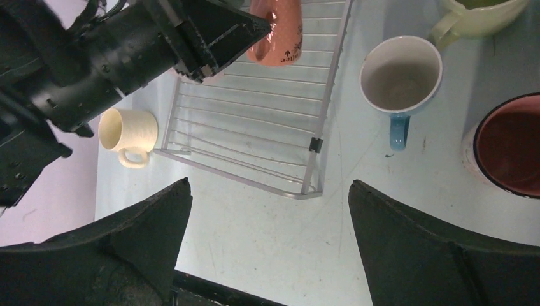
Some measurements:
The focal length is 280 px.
Turned upside down by a half turn, would the image show the blue mug located at column 402, row 66 in its right half?
Answer: no
To reach the blue mug located at column 402, row 66 from the image centre, should the gripper move away from or towards the image's right edge?
Answer: towards
If you guide a person facing the camera toward the smooth pale green mug located at column 465, row 22 by clock directions, with 12 straight ahead, is it closer to 3 o'clock or 9 o'clock?
Answer: 9 o'clock
